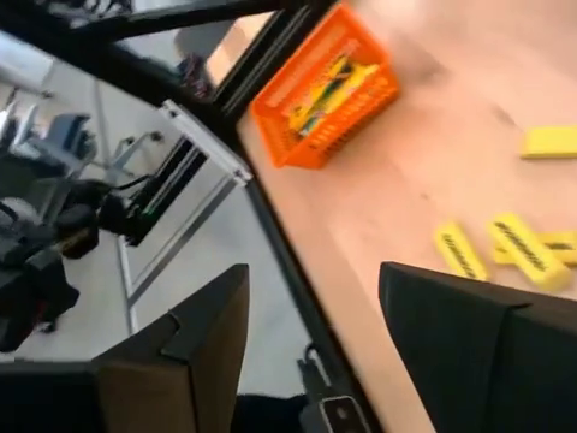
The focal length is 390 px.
(1) How far should the hand move laterally to line up with the yellow eraser at <515, 236> in centimeters? A rough figure will do.
Solution: right by 15
(2) From the tips of the fingers, how far forward along the approach axis is the yellow eraser at <515, 236> in centimeters? A rough figure will do. Just the number.
Solution: 15
